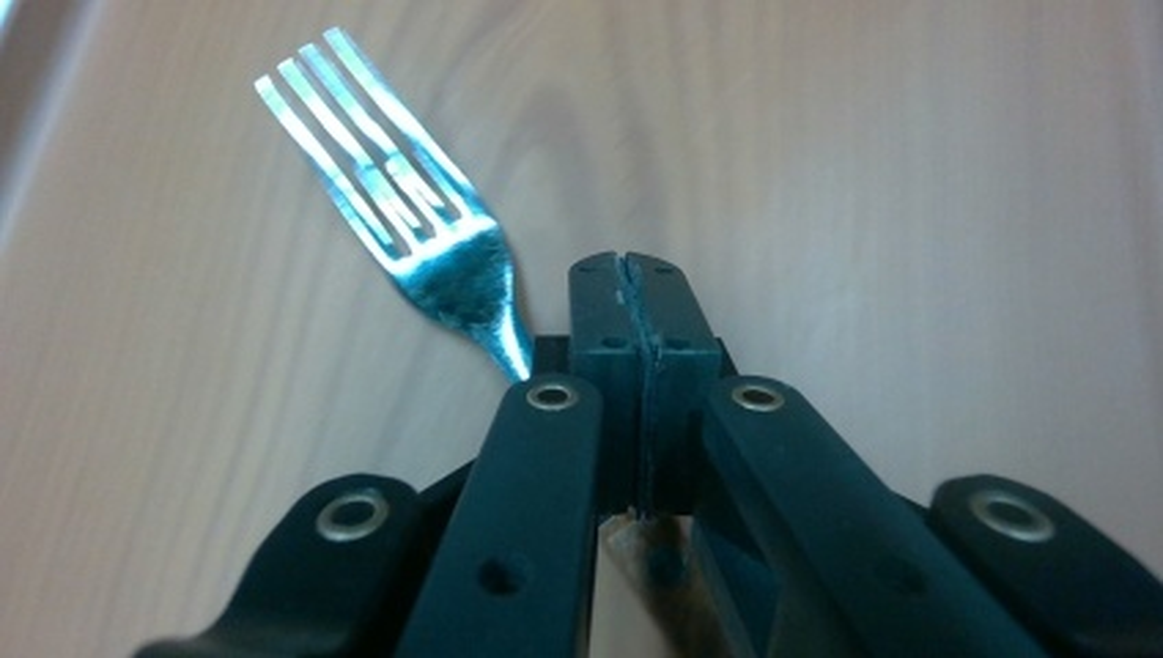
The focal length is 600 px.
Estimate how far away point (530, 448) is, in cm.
6.7
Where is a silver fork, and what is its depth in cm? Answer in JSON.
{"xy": [418, 215], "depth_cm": 12.7}
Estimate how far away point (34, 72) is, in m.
0.152
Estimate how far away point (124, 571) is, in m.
0.115
